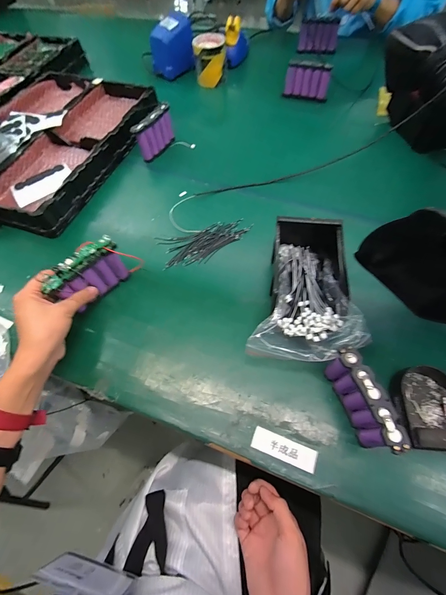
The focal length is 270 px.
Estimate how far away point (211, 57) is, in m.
0.726
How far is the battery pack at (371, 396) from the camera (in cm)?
33.7
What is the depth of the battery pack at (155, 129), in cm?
62.7
